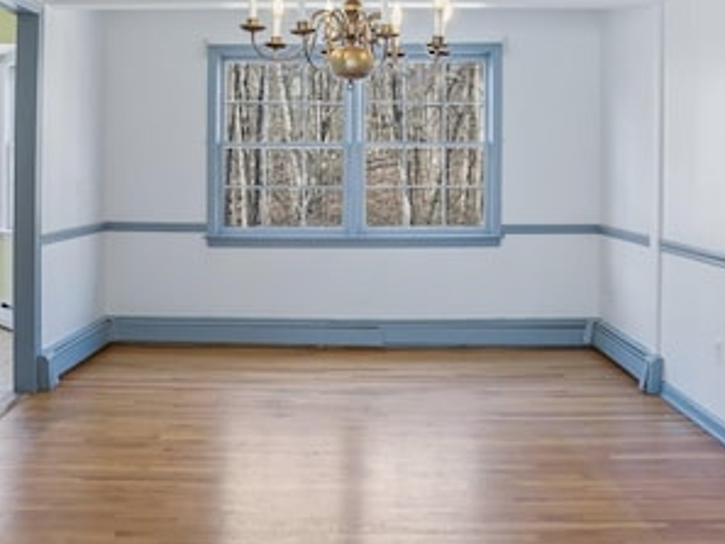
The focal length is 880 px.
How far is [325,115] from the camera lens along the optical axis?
6087 mm

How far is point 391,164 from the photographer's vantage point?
6.14 m

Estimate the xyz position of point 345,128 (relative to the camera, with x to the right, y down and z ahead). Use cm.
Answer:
(-12, -101, 607)

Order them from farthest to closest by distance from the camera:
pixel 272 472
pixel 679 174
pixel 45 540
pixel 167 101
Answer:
pixel 167 101, pixel 679 174, pixel 272 472, pixel 45 540

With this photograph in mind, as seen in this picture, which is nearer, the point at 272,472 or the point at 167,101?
the point at 272,472

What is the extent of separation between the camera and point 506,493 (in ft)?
11.6

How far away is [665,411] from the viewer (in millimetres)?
4693

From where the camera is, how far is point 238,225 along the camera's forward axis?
6.18 m

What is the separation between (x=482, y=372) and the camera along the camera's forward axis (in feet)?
18.0

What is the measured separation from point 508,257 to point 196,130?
2.32 m

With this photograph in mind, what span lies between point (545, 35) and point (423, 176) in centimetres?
128

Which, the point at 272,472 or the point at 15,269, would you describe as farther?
the point at 15,269

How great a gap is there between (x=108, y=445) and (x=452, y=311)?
108 inches

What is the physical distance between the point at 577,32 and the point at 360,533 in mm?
3987

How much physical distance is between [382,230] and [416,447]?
235cm

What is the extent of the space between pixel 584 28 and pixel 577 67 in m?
0.27

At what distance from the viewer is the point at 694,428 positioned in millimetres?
4415

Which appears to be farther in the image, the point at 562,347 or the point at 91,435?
the point at 562,347

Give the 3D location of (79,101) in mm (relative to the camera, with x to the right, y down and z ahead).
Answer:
(-1792, -1086, 5447)

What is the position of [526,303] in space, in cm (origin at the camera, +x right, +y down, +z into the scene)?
(112, 20, 614)

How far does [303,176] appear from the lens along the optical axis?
6.14 meters

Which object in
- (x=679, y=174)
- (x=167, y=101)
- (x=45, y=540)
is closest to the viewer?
(x=45, y=540)

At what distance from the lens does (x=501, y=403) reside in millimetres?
4779
